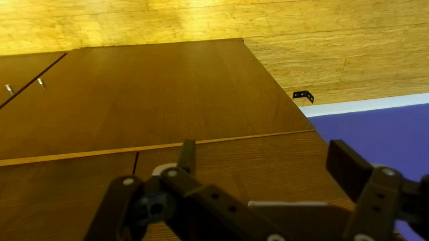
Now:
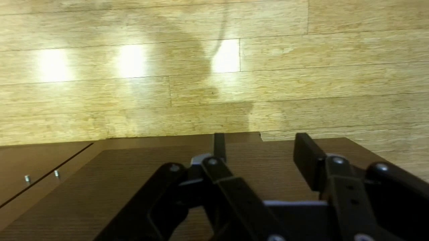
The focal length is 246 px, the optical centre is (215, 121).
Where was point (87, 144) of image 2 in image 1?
[60, 54]
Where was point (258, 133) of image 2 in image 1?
[241, 39]
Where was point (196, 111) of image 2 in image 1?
[176, 15]
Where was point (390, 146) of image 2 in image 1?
[363, 50]
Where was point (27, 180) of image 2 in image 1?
[9, 89]
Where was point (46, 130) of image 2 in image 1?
[8, 40]
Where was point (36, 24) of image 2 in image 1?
out of view
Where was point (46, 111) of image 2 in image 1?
[2, 16]
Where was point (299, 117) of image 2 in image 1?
[282, 22]
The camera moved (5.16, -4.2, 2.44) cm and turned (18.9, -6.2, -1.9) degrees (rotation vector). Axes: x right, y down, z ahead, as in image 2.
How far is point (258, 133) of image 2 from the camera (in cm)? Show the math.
Match in image 1: (241, 39)
Lens distortion: small
Corrected for the turn = (241, 39) rotated by (-18.9, 6.2, 1.9) degrees = (268, 124)
Shift in x = 268 - 258 = 10 px
Pixels from centre = 268 - 215 = 53 px
Depth = (focal length * move right - pixels from centre * move ahead) / shift = (246 * 5.16 - 53 * 2.44) / 10 = (1269.36 - 129.32) / 10 = 1140.04 / 10 = 114.0 cm
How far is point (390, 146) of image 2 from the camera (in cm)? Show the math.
Match in image 1: (363, 50)
Lens distortion: small
Corrected for the turn = (363, 50) rotated by (-18.9, 6.2, 1.9) degrees = (397, 137)
Shift in y = 137 - 146 = -9 px, too small to triangulate
Depth ≈ 121.3 cm
